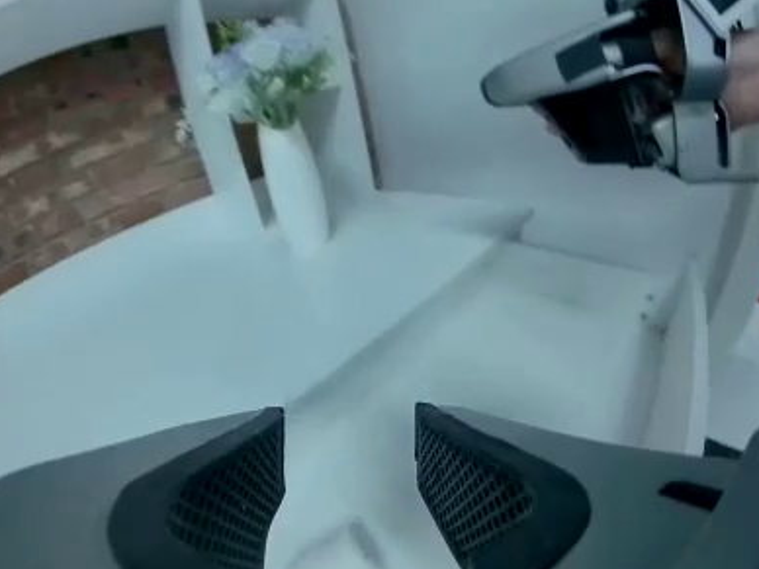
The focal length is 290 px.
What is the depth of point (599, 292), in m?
0.307
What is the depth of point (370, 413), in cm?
27.7
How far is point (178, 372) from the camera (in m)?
0.252
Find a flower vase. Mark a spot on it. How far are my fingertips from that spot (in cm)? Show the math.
Where the fingertips would meet: pixel (362, 398), depth ≈ 11.0 cm
Flower vase: pixel (290, 173), depth ≈ 37.1 cm
Ahead = object depth − fingertip depth = 37.1 − 11.0 = 26.1 cm
Right of the fingertips ≈ -7.5 cm
Down from the fingertips ≈ -17.0 cm
Total distance = √(ahead² + right² + down²) = √(26.1² + (-7.5)² + (-17.0)²) = 32.0 cm
